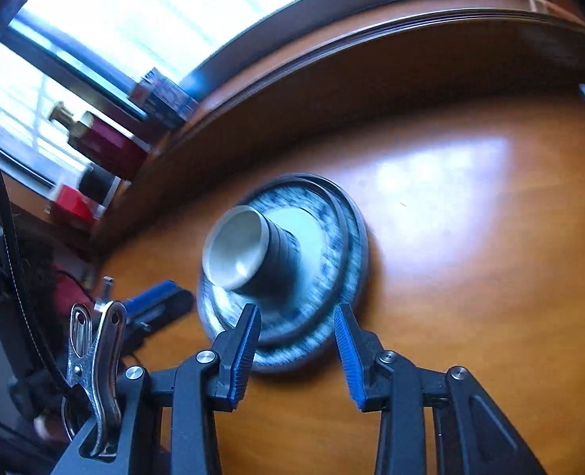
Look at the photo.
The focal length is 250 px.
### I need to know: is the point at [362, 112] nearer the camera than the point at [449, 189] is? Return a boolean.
false

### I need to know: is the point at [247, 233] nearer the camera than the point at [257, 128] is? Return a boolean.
true

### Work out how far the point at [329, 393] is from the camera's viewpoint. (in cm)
16.1 cm

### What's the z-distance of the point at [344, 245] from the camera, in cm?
17.1 cm

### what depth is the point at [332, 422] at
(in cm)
14.9 cm

